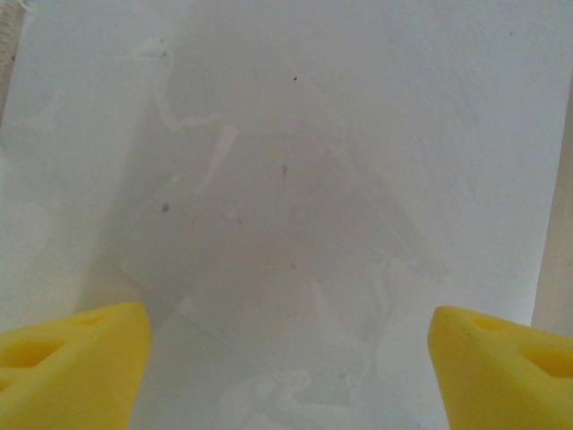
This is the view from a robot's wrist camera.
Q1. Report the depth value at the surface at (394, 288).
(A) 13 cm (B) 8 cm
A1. A

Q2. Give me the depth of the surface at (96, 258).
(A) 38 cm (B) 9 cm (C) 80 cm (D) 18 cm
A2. B

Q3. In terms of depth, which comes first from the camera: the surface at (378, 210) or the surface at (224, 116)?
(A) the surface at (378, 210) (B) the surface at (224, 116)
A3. B

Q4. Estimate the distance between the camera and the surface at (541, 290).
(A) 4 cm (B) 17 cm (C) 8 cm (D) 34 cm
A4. B

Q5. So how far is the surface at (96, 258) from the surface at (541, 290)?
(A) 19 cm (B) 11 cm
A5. A

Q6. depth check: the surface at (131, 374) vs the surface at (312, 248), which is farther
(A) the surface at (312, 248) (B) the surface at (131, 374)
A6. A

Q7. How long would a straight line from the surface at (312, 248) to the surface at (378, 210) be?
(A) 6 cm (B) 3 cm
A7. B

